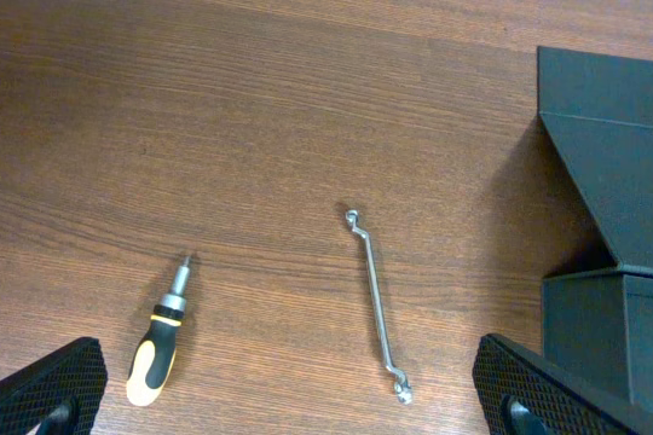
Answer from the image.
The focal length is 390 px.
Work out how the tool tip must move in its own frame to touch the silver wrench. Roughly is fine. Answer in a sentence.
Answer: From the current fingertip position, the silver wrench is reached by moving 89 mm to the right, 188 mm down and 151 mm forward.
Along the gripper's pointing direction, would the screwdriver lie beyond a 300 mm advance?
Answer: Nope
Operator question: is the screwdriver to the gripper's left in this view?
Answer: Yep
